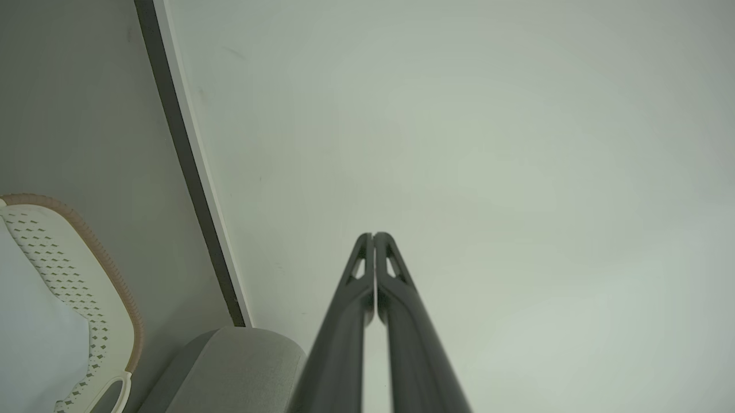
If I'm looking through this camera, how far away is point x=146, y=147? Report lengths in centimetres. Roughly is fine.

Estimated at 59 centimetres.

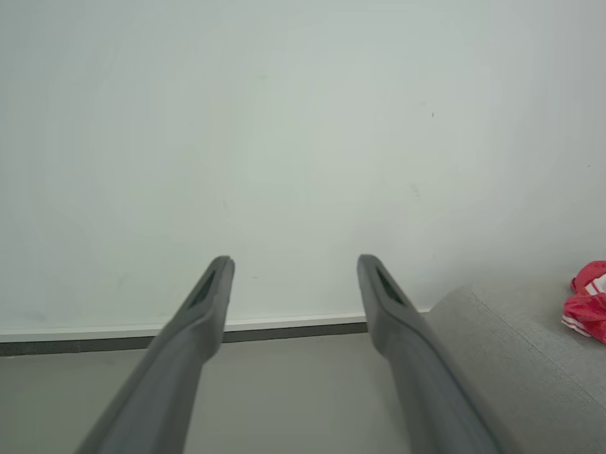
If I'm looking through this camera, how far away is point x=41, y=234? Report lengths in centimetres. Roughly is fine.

Estimated at 53 centimetres.

